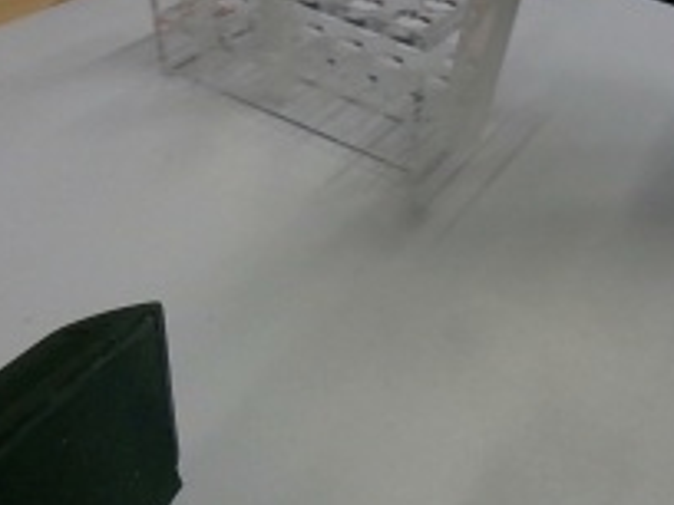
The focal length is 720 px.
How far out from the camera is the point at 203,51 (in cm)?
38.0

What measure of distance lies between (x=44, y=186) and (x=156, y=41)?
4.15 inches

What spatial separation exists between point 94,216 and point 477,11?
0.189 m

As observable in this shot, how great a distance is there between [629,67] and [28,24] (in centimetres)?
35.1

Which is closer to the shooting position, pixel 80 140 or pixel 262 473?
pixel 262 473

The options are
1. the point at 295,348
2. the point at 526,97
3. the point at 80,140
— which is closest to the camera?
the point at 295,348

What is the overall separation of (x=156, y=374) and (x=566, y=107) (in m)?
0.363

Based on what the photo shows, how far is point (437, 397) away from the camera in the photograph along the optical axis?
0.251m

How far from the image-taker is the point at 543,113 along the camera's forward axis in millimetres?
394

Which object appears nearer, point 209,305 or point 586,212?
point 209,305

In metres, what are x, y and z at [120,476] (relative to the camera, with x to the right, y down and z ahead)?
(-0.023, 0.024, 0.079)

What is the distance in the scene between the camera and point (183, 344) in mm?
265

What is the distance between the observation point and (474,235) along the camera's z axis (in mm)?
316

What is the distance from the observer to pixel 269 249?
0.304 metres

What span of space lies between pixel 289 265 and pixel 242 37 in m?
0.128

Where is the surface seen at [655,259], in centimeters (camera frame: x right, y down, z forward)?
(14.5, 0.3, 30.9)

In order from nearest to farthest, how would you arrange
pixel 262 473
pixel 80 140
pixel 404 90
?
pixel 262 473 < pixel 404 90 < pixel 80 140

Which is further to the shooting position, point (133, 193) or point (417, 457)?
point (133, 193)

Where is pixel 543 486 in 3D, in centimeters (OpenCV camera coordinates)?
(6.8, 7.7, 22.4)

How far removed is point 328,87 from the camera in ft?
1.138

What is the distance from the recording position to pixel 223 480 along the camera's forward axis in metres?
0.226

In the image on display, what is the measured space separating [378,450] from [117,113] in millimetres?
223

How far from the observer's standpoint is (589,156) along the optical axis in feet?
1.202
